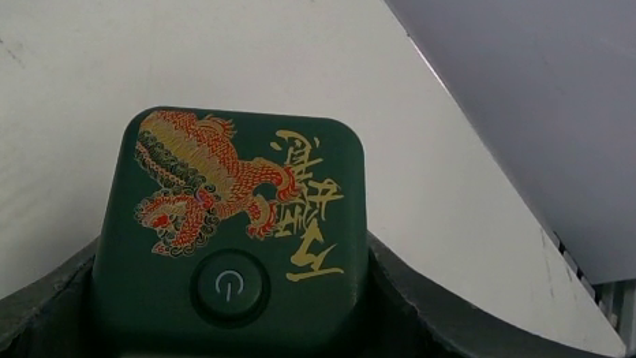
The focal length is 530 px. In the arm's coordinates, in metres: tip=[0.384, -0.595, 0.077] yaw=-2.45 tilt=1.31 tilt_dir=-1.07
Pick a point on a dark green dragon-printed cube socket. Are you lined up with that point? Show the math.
Dark green dragon-printed cube socket: at (239, 211)
Going straight down, the gripper lands at: (238, 234)
Error right in the picture ≈ -0.022 m
Error up in the picture ≈ -0.005 m (as if seen from straight overhead; perspective puts the point's pixel above the landing spot)
Picture right, in the arm's axes = (cos(yaw), sin(yaw)) = (cos(-2.45), sin(-2.45)) = (-0.770, -0.638)
Picture up, in the arm's axes = (-sin(yaw), cos(yaw)) = (0.638, -0.770)
Move = error right * picture right + error up * picture up = -0.022 * (-0.770, -0.638) + (-0.005) * (0.638, -0.770) = (0.014, 0.018) m
Goal = tip + move = (0.384, -0.595) + (0.014, 0.018) = (0.398, -0.577) m
Distance to move = sqrt(0.014^2 + 0.018^2) = 0.023 m
Lined up (within 0.02 m)? 0.023 >= 0.02, so no
